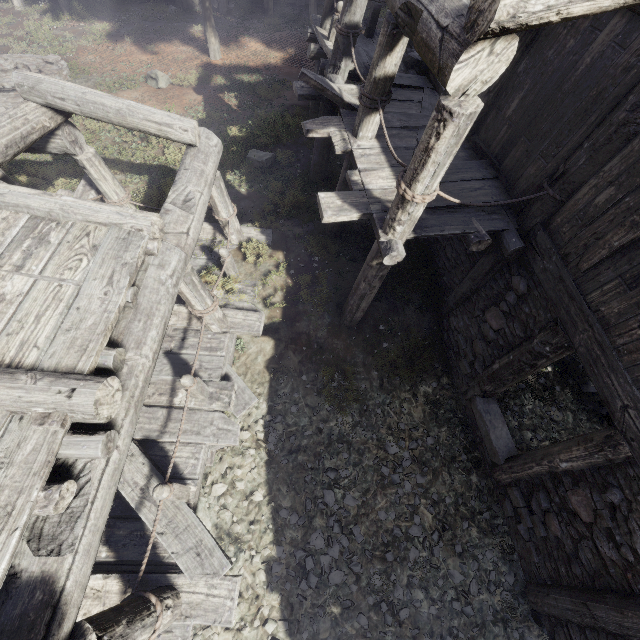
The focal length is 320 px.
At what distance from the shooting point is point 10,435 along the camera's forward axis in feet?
8.53

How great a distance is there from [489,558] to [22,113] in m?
10.6

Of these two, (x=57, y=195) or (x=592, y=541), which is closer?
(x=57, y=195)

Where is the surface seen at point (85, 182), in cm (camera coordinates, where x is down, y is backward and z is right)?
(-325, -757, -555)

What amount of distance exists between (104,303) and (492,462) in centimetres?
654

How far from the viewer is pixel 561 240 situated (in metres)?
4.36

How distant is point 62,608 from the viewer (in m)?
2.43

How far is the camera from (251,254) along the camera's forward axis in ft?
24.1

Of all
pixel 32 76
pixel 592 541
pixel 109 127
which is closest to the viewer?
pixel 592 541

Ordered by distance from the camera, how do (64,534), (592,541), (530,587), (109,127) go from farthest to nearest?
(109,127), (530,587), (592,541), (64,534)

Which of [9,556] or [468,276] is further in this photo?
[468,276]

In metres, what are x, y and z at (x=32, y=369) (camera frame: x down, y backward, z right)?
(0.45, -2.89, -2.60)

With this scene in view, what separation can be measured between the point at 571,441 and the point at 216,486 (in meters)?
5.74

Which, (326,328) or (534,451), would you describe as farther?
(326,328)

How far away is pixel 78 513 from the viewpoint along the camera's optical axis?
2.71m

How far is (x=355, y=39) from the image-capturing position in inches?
247

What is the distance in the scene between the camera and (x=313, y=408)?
671cm

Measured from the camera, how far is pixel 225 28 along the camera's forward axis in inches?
604

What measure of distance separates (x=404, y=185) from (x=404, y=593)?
670 cm

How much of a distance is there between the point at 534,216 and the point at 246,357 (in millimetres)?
5660

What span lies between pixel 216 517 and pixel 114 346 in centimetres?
404

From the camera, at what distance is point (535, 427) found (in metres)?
7.12

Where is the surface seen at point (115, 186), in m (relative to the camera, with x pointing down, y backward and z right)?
(-2.74, -6.56, -4.19)
